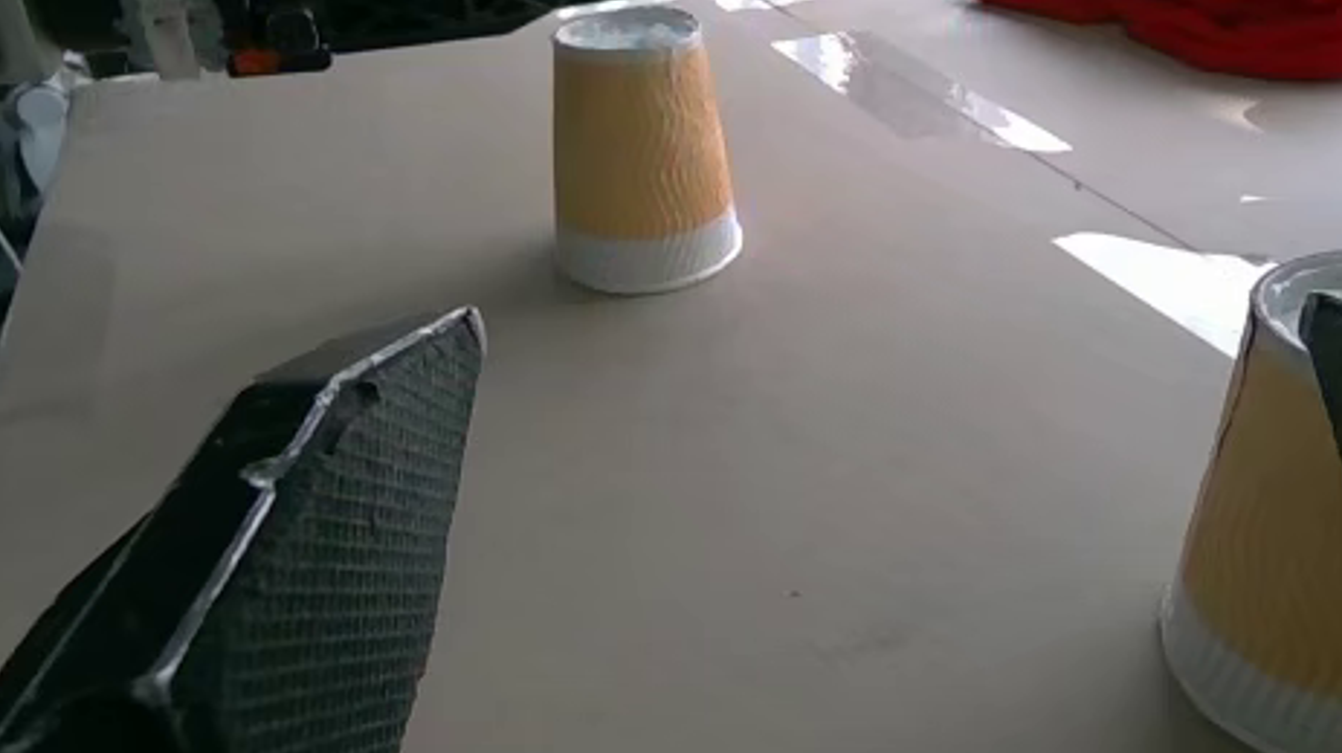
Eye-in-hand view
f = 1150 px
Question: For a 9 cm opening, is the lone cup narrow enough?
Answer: yep

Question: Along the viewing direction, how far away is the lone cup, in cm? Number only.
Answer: 37.1

